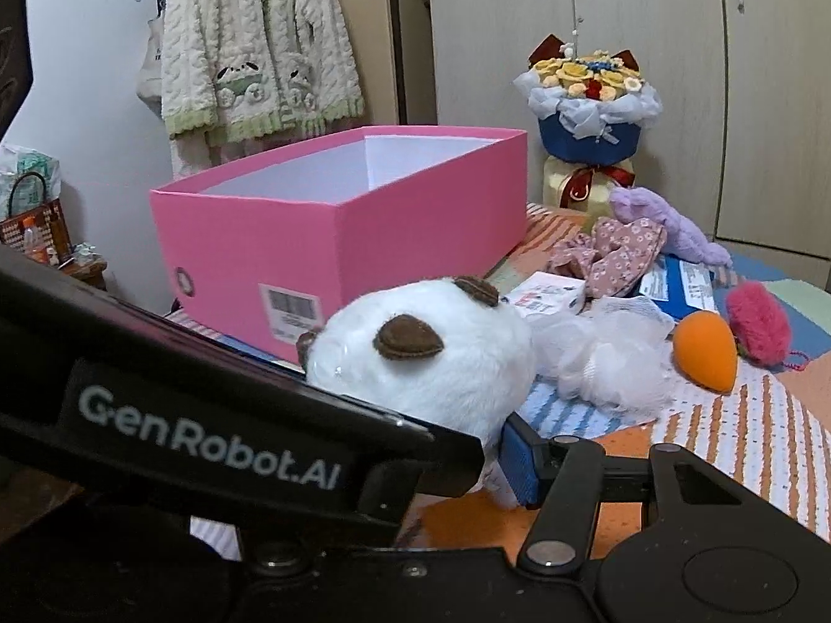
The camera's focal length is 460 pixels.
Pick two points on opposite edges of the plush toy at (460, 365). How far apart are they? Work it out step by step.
Physical span ≈ 5.9 cm
Endpoints: (347, 306), (525, 399)
Apparent span = sqrt((525 - 347)^2 + (399 - 306)^2) = 201 px
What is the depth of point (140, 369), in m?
0.049
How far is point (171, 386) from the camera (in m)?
0.052
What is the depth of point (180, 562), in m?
0.051
